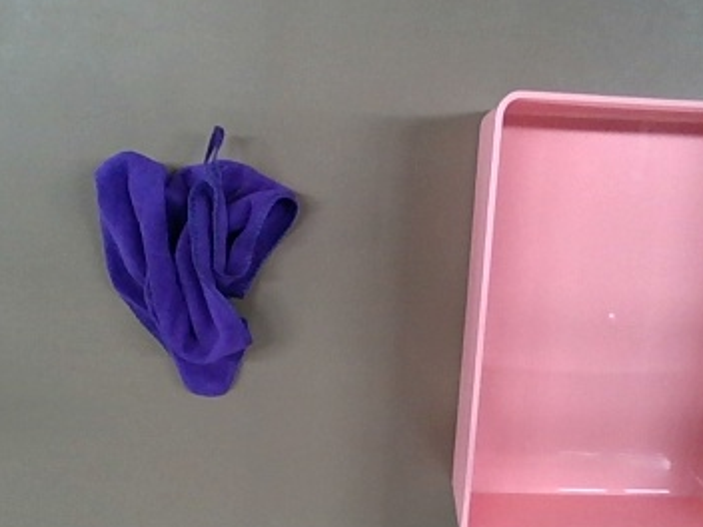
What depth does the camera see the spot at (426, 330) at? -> Along the camera's viewing axis, the spot at (426, 330) is 23 in out.
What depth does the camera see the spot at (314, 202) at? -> Along the camera's viewing axis, the spot at (314, 202) is 23 in out.
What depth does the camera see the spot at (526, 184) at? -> Along the camera's viewing axis, the spot at (526, 184) is 23 in out.
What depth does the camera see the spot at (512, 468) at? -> Along the camera's viewing axis, the spot at (512, 468) is 24 in out.
